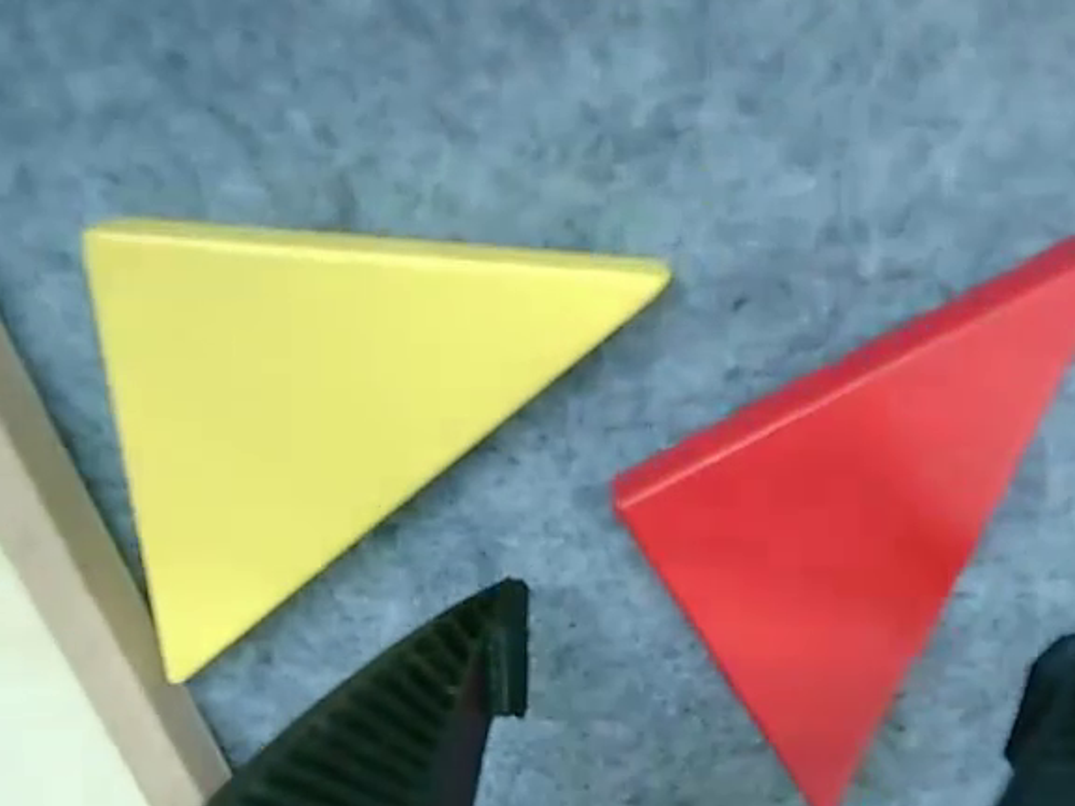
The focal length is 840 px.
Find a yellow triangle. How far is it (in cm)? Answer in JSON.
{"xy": [301, 374], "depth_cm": 10.7}
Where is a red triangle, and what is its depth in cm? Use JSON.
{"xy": [810, 527], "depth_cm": 11.3}
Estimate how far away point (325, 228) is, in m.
0.11
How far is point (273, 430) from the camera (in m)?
0.11
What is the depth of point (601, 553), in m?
0.13
